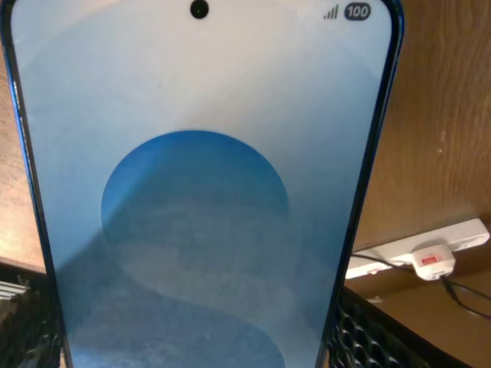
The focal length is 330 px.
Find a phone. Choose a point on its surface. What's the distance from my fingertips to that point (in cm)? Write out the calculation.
Where the fingertips would meet: at (196, 302), depth ~ 9.5 cm
Phone: at (201, 103), depth ~ 6.6 cm
Ahead = object depth - fingertip depth = 6.6 - 9.5 = -2.9 cm
Right of the fingertips ~ 0.1 cm
Down from the fingertips ~ -5.0 cm
Total distance = sqrt(ahead**2 + right**2 + down**2) = sqrt((-2.9)**2 + 0.1**2 + (-5.0)**2) = 5.8 cm
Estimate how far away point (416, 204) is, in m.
0.407
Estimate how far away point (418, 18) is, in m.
0.192
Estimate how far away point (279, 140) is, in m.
0.068
